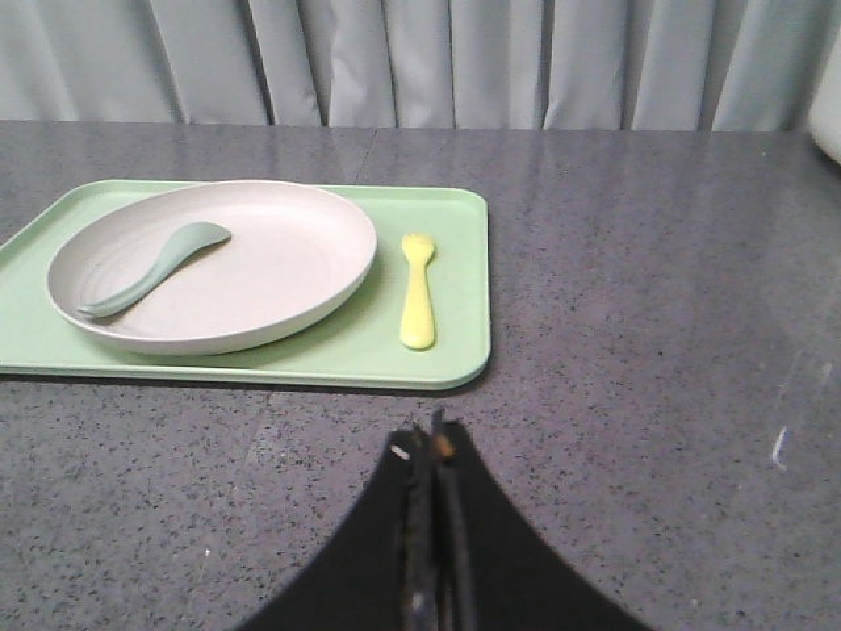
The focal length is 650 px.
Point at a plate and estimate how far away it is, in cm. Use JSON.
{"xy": [296, 257], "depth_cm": 50.8}
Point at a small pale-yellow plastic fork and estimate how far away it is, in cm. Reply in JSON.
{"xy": [418, 249], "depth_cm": 50.9}
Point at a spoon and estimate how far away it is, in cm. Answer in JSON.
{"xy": [191, 237], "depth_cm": 50.2}
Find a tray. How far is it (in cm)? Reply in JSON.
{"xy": [351, 349], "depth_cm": 41.3}
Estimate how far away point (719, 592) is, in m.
0.276
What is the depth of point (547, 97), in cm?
74.8
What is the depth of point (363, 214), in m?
0.504
